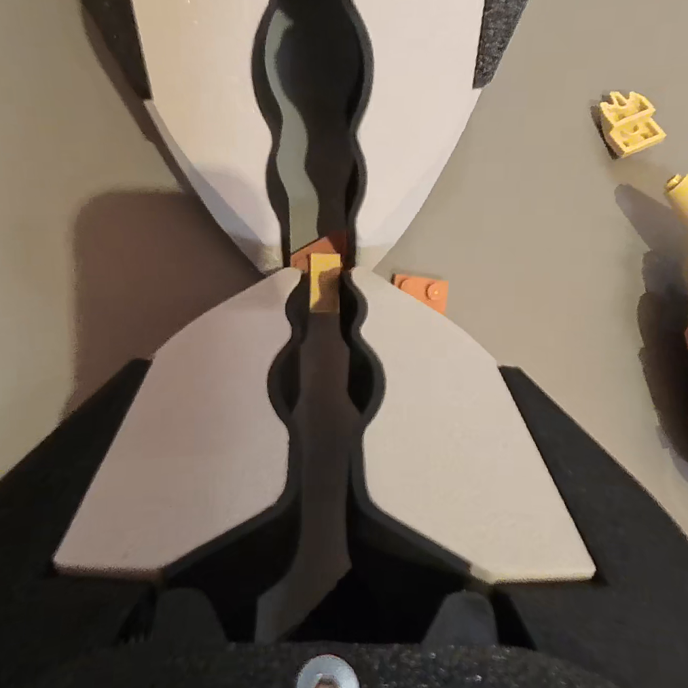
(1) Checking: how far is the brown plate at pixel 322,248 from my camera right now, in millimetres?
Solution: Approx. 154 millimetres.
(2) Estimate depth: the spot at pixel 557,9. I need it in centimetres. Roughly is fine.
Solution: Approx. 18 centimetres.
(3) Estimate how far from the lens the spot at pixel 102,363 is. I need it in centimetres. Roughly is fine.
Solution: Approx. 15 centimetres.
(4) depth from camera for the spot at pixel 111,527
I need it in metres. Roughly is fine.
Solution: Approx. 0.07 metres.
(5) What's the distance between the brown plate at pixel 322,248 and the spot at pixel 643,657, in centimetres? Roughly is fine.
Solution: Approx. 12 centimetres.
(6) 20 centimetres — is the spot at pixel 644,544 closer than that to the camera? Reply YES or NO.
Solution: YES.
